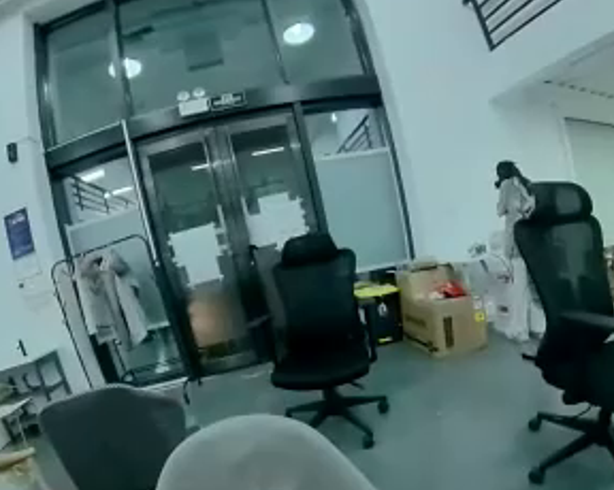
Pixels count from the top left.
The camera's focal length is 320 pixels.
Checking: how far is point <291, 92> from my camera right now? No need to be exact.
=> The camera sees point <291, 92> at a depth of 3.4m.
What's the range from the camera to point <538, 160>? No need to be exact.
=> From the lens, point <538, 160> is about 3.4m away.
Is point <154, 380> nearer the camera than point <425, 429>, or is it the reverse?
=> When point <154, 380> and point <425, 429> are compared by distance to the camera, the closer is point <425, 429>.
What depth does the camera see point <291, 197> at? No need to be exact.
=> From where the picture was taken, point <291, 197> is about 3.3m away.
Hey, which is nearer the camera, point <480, 429> or point <173, 58>?
=> The nearer to the camera, of point <480, 429> and point <173, 58>, is point <480, 429>.
Tell me the distance between point <291, 197> and point <154, 380>. No need to be exact.
=> distance from point <291, 197> to point <154, 380> is roughly 2.4m
how far point <538, 160> from point <173, 58>
No need to be exact.
=> The direct distance between point <538, 160> and point <173, 58> works out to 4.1m.
